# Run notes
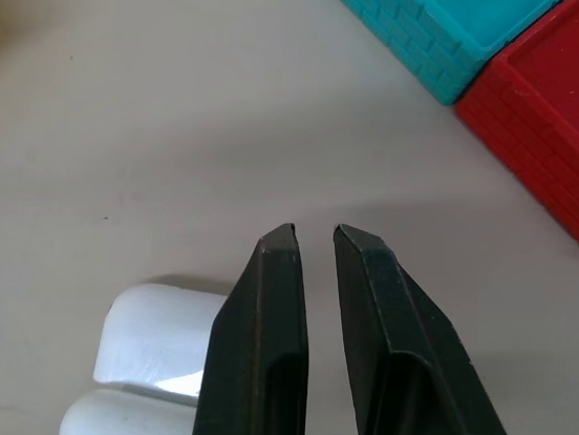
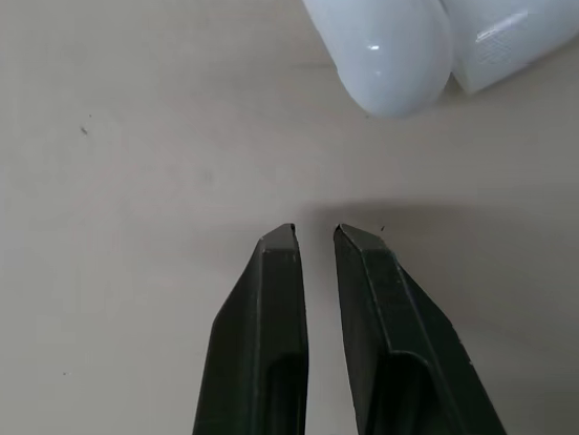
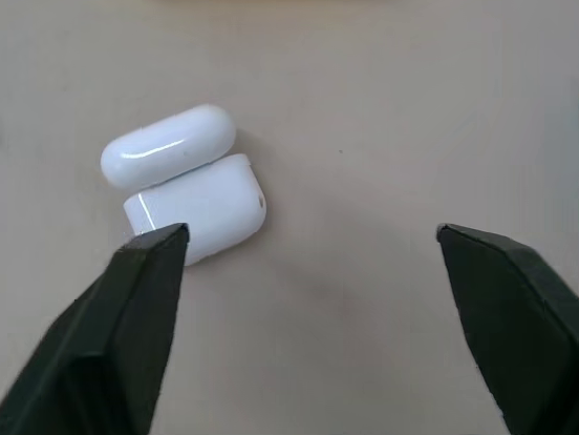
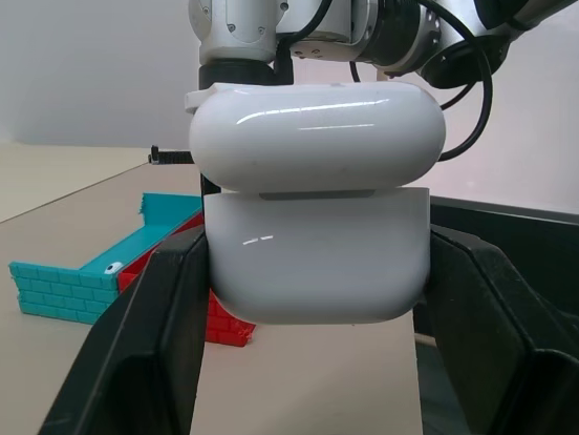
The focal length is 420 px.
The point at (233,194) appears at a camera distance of nine centimetres.
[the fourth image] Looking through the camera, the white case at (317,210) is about nine centimetres away.
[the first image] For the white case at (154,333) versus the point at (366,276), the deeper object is the white case at (154,333).
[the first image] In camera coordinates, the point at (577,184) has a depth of twelve centimetres.
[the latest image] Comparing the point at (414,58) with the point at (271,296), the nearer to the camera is the point at (271,296).
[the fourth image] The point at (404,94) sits eight centimetres from the camera.
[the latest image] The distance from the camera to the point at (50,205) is forty-four centimetres.
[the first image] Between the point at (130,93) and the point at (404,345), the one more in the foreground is the point at (404,345).
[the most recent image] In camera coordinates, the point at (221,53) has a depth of twenty-three centimetres.
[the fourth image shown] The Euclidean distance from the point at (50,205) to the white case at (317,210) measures forty-four centimetres.
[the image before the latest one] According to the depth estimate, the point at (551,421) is seven centimetres from the camera.
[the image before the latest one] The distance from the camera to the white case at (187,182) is fourteen centimetres.
